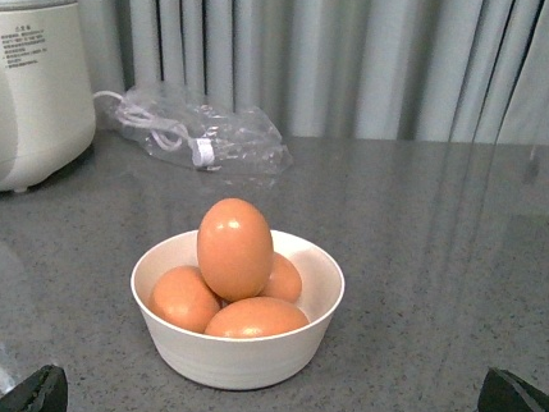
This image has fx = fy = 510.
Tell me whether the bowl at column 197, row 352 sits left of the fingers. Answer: yes
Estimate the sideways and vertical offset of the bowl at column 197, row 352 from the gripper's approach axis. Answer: 2.1 cm left / 9.1 cm down
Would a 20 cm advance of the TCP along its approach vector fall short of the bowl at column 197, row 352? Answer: no
